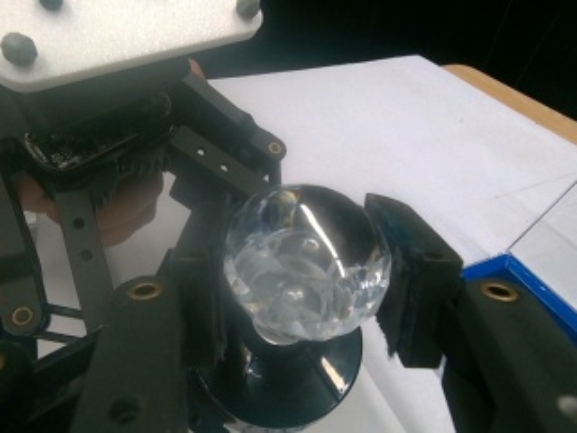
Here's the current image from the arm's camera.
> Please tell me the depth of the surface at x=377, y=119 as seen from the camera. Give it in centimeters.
41.2
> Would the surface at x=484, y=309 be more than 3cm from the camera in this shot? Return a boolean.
true
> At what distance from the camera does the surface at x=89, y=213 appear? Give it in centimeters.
11.8
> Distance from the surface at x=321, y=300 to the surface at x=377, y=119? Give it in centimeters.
36.3
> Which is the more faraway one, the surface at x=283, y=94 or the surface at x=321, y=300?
surface at x=283, y=94
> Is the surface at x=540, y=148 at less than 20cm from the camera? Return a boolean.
false
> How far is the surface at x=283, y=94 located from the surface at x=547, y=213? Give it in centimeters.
27.9
